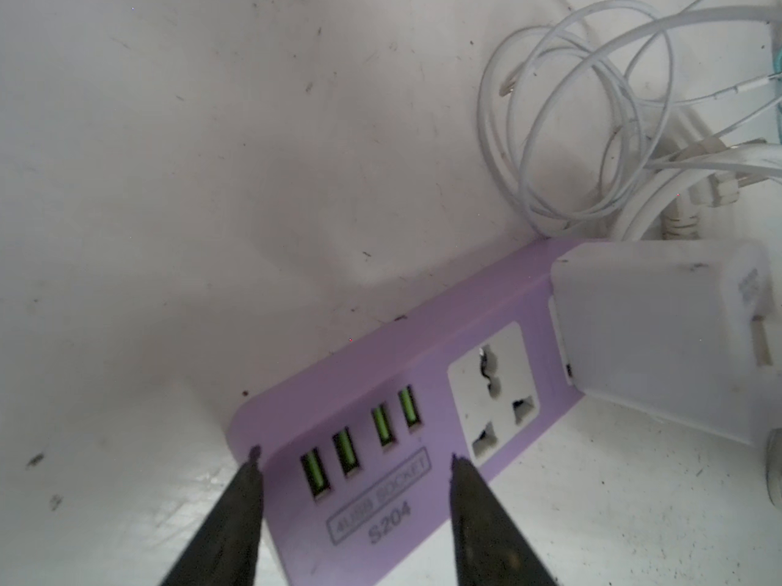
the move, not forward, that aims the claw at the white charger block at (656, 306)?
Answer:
The planar move that aligns the end effector with the white charger block at (656, 306) is 87 millimetres right and 20 millimetres up.
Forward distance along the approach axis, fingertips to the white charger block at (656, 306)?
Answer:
In the gripper's forward direction, the gap from the tips to the white charger block at (656, 306) measures 35 millimetres.
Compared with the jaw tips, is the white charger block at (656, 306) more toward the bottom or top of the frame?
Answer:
The white charger block at (656, 306) is closer to the top edge than the jaw tips.
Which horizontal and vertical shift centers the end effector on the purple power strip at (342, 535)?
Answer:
Getting the TCP in line with the purple power strip at (342, 535) takes 2 millimetres left and 25 millimetres down.
